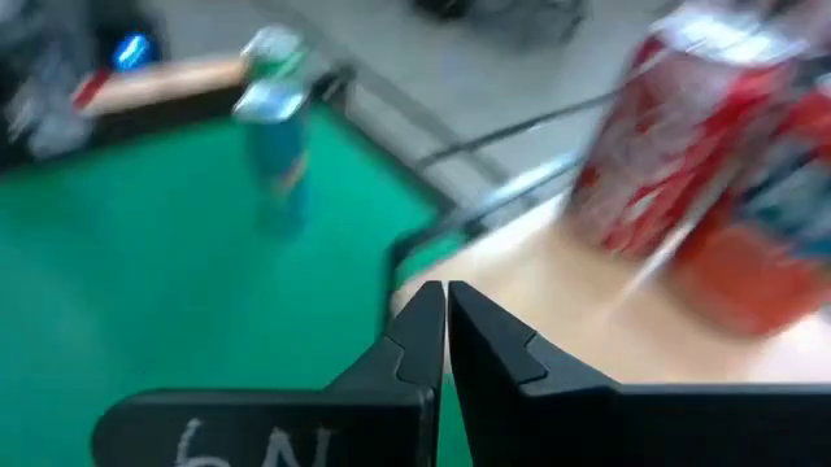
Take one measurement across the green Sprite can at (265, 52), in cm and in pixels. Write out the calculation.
Physical size ≈ 6.7 cm
Opposite edges: (243, 56), (304, 48)
Apparent size = √((304 − 243)² + (56 − 48)²) = 62 px
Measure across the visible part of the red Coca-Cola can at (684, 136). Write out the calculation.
Physical size ≈ 5.8 cm
Opposite edges: (620, 94), (723, 162)
Apparent size = √((723 − 620)² + (162 − 94)²) = 123 px
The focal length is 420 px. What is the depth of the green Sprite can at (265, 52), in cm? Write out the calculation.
Distance = focal length × physical size / apparent size = 420 × 6.7 / 62 = 45.4 cm
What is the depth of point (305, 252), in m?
0.42
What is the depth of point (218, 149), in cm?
51.7
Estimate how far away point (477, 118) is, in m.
2.29
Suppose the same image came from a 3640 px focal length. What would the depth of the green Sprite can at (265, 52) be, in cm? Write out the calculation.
Distance = focal length × physical size / apparent size = 3640 × 6.7 / 62 = 393.4 cm
